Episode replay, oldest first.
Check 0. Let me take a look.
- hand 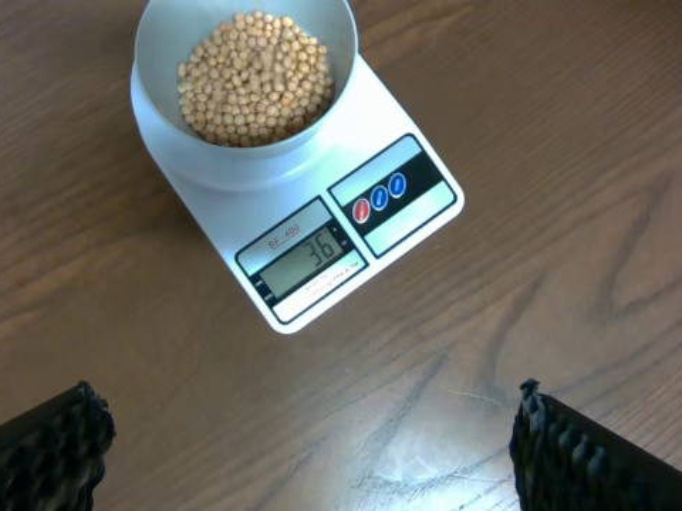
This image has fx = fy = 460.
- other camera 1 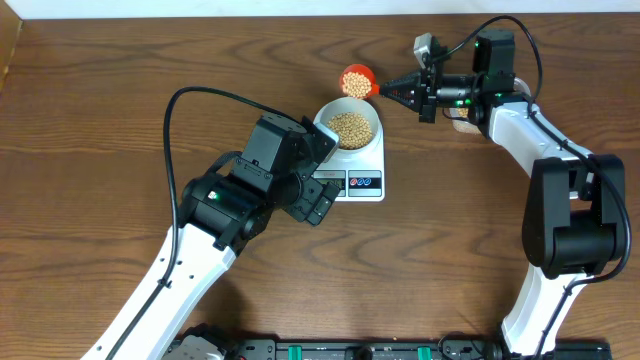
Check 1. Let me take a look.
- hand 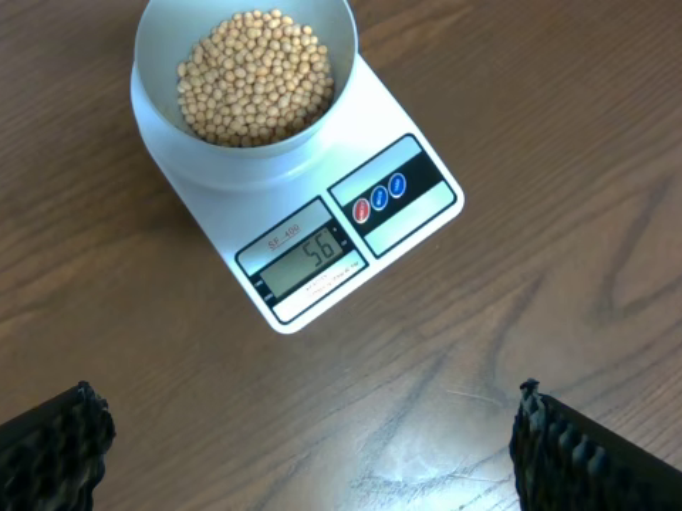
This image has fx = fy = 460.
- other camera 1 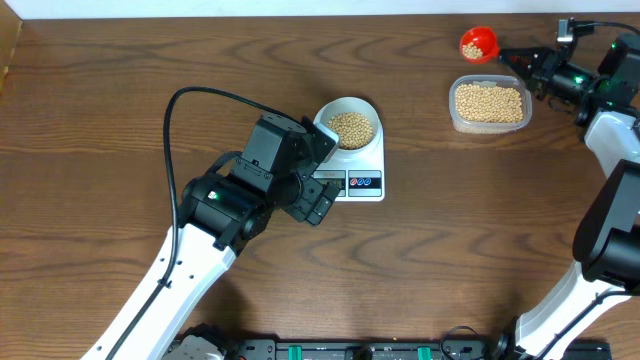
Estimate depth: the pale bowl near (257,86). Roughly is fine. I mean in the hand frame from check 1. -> 11 inches
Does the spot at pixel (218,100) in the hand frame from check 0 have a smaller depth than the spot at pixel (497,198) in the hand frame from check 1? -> Yes
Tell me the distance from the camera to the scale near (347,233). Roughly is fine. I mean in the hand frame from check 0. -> 12 inches
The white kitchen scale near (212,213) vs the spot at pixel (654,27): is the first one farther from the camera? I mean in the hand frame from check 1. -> No
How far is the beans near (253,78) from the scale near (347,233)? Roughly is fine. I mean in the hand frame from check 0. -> 4 inches
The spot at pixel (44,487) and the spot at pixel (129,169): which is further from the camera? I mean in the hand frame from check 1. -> The spot at pixel (129,169)
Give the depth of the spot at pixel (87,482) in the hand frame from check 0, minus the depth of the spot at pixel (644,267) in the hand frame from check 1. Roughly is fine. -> -9 inches
